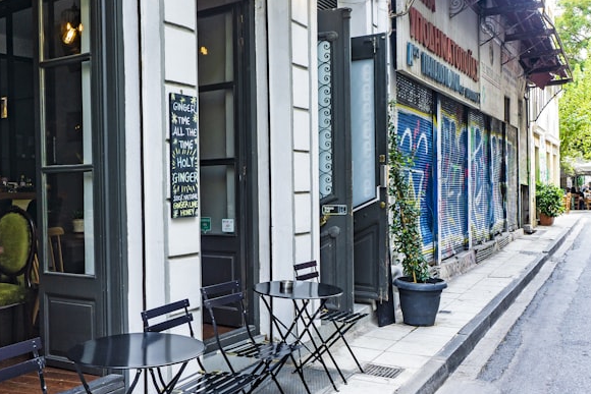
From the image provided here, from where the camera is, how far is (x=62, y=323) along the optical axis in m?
4.60

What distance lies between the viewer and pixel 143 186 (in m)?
4.32

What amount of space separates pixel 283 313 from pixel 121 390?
7.14 feet

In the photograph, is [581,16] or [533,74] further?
[581,16]

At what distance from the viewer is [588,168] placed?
32914 millimetres

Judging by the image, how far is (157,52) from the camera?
14.2ft

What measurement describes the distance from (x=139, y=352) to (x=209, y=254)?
10.6 feet

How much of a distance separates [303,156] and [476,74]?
850 cm

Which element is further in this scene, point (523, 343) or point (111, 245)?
point (523, 343)

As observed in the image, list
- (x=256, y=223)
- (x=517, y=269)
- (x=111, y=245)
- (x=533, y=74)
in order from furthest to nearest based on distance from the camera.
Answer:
(x=533, y=74)
(x=517, y=269)
(x=256, y=223)
(x=111, y=245)

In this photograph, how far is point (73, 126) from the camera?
15.0 ft

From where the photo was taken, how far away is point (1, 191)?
5788mm

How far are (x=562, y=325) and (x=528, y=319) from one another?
53cm

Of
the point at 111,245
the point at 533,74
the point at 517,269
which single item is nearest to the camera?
the point at 111,245

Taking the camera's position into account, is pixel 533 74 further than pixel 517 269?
Yes

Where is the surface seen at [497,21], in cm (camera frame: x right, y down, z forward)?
(468, -407, 1511)

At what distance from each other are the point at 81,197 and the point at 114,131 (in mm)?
579

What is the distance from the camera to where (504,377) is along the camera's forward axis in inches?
233

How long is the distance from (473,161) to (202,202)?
27.7ft

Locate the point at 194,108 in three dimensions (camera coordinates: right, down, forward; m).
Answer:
(-0.75, -0.65, 4.69)

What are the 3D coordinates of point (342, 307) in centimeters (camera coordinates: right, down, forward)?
(50, 118, 695)

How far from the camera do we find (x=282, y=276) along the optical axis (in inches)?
242

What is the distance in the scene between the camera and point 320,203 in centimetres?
701
